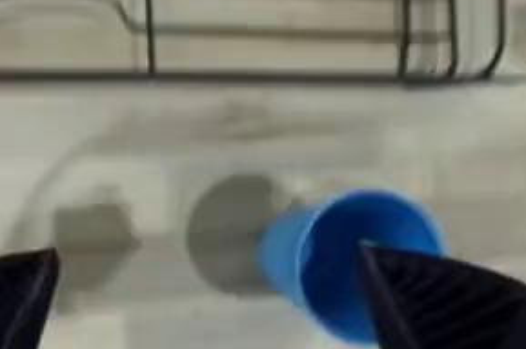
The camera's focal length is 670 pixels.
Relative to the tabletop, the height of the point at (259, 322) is 0 millimetres.
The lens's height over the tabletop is 396 millimetres.
